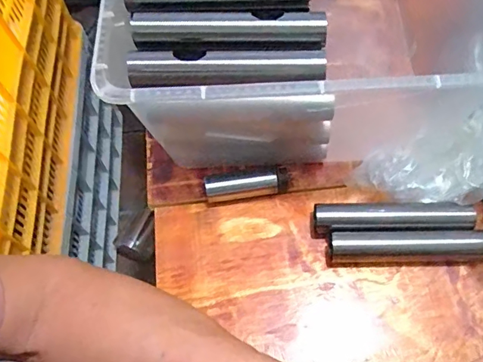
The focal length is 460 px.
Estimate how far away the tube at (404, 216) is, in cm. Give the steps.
Edges: (313, 216), (476, 216)
Actual span ~ 14.4 cm
Span in pixels = 476 - 313 = 163 px
Depth = focal length * actual span / span in pixels = 460 * 14.4 / 163 = 40.6 cm
